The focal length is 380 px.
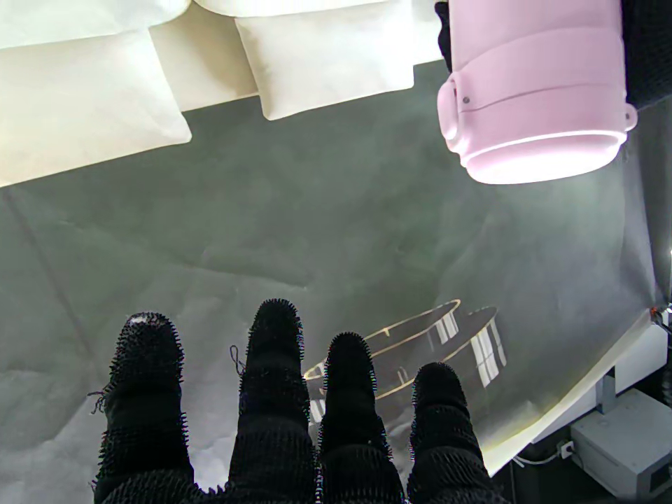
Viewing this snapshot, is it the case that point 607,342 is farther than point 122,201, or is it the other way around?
point 607,342

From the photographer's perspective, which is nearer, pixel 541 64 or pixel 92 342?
pixel 541 64

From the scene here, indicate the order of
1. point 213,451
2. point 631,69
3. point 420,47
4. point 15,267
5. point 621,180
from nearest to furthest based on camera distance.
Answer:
point 631,69
point 15,267
point 213,451
point 420,47
point 621,180

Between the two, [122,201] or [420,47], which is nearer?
[122,201]

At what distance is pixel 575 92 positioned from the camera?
0.14 metres

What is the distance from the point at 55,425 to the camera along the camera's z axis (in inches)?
20.40

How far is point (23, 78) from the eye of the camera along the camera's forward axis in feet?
1.53

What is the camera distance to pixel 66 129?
0.49 m

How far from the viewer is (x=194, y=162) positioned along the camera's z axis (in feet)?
1.88

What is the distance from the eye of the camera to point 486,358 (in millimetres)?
874

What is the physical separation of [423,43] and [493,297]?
1.848 feet

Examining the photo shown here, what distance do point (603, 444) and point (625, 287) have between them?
137.0cm

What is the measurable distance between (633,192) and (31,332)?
1436 mm

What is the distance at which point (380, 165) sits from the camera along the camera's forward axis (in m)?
0.74

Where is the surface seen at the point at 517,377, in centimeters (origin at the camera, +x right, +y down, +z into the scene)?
(45.2, 31.3, 92.7)

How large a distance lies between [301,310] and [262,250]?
0.13 metres

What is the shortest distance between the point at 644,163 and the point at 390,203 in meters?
0.91

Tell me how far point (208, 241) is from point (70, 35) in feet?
0.99

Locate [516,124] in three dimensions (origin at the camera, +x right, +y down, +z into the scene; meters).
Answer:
(0.069, -0.049, 0.144)

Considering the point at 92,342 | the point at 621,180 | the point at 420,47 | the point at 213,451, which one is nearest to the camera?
the point at 92,342

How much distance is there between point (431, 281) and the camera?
31.63 inches

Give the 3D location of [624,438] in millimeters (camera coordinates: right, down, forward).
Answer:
(1575, 1017, 1987)

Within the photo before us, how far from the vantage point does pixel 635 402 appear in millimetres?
2188
